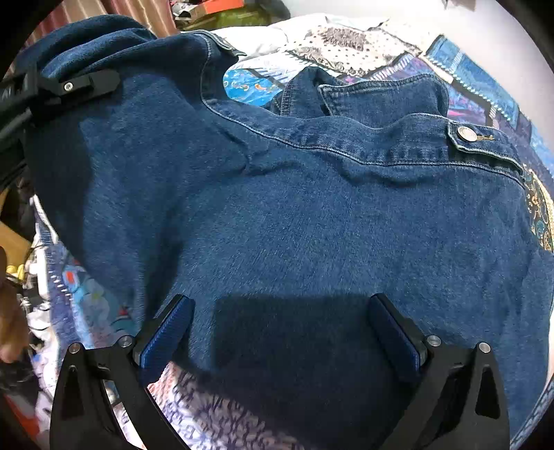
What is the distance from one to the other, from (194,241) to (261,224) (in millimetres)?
46

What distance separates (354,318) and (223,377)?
3.21 inches

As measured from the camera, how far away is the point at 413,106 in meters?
0.137

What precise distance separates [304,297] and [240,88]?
270 mm

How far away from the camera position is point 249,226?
0.135 metres

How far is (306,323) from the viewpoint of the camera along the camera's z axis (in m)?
0.108

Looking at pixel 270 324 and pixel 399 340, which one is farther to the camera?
pixel 270 324

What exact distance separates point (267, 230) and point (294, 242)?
19mm

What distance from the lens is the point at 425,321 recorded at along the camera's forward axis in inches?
3.64

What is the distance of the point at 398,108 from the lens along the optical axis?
14.5cm

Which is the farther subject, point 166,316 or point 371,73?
point 371,73

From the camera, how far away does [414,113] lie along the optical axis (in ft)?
0.439

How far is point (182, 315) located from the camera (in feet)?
0.313

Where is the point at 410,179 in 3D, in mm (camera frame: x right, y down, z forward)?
(93, -39, 127)

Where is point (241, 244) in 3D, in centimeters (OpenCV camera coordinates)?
(-2.4, 0.6, 13.1)

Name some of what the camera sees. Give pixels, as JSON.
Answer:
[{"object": "dark blue denim jacket", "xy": [312, 215]}]

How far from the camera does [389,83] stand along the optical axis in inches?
5.78

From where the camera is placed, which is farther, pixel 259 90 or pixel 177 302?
pixel 259 90
